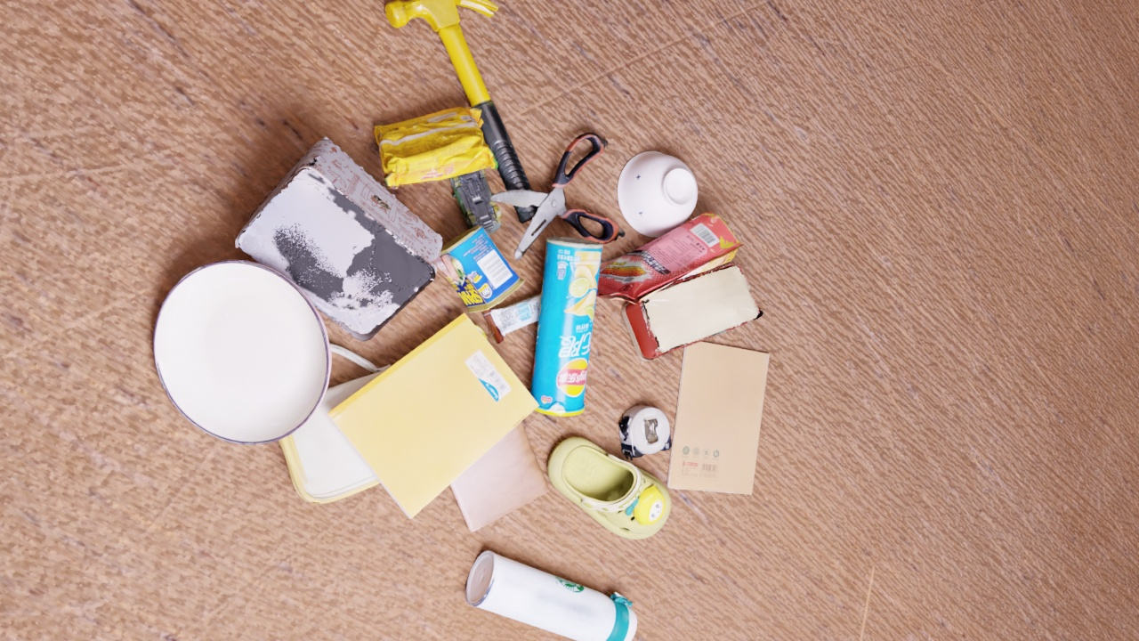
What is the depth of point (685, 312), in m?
1.052
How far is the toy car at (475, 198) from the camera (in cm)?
98.8
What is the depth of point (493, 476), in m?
1.000
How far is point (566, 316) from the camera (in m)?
0.961
